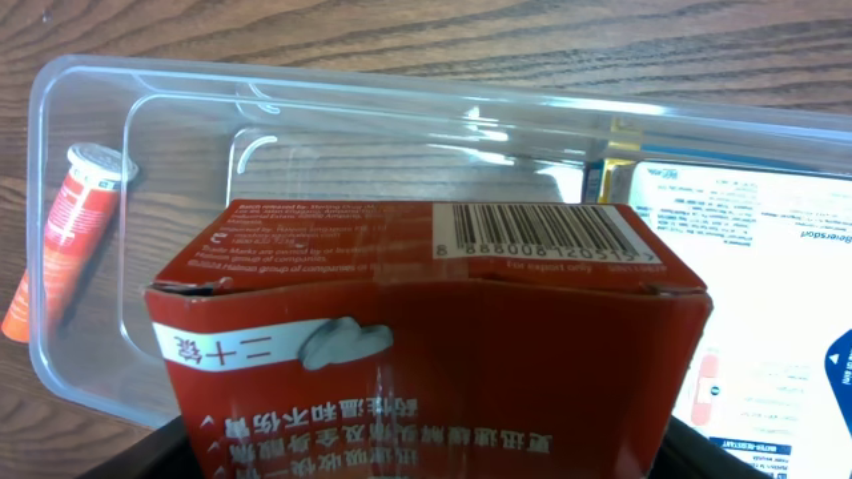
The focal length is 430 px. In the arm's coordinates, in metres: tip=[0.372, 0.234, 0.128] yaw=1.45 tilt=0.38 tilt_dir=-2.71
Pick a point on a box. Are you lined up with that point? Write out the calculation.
Box: at (404, 339)
Going straight down, the gripper lands at: (476, 275)
Error right in the image ≈ 0.005 m (measured in the arm's xy plane; from this camera angle, the point appears left of the landing spot)
Error up in the image ≈ 0.026 m (measured in the arm's xy plane; from this camera angle, the point appears below the landing spot)
Image right, in the arm's axes = (cos(yaw), sin(yaw)) = (cos(1.45), sin(1.45)) = (0.121, 0.993)
Image up, in the arm's axes = (-sin(yaw), cos(yaw)) = (-0.993, 0.121)
Move = error right × image right + error up × image up = 0.005 × (0.121, 0.993) + 0.026 × (-0.993, 0.121) = (-0.025, 0.008) m
New position = tip + move = (0.372, 0.234) + (-0.025, 0.008) = (0.347, 0.242) m
Length of the move = √((-0.025)² + 0.008²) = 0.026 m
Lined up (within 0.02 m)? 0.026 ≥ 0.02, so no
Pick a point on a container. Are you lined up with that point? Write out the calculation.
Container: at (232, 132)
Going straight down, the gripper lands at: (476, 275)
Error right in the image ≈ -0.146 m
Error up in the image ≈ 0.079 m
Image right, in the arm's axes = (cos(yaw), sin(yaw)) = (cos(1.45), sin(1.45)) = (0.121, 0.993)
Image up, in the arm's axes = (-sin(yaw), cos(yaw)) = (-0.993, 0.121)
Move = error right × image right + error up × image up = -0.146 × (0.121, 0.993) + 0.079 × (-0.993, 0.121) = (-0.096, -0.135) m
New position = tip + move = (0.372, 0.234) + (-0.096, -0.135) = (0.276, 0.099) m
Length of the move = √((-0.096)² + (-0.135)²) = 0.166 m
Lined up (within 0.02 m)? 0.166 ≥ 0.02, so no
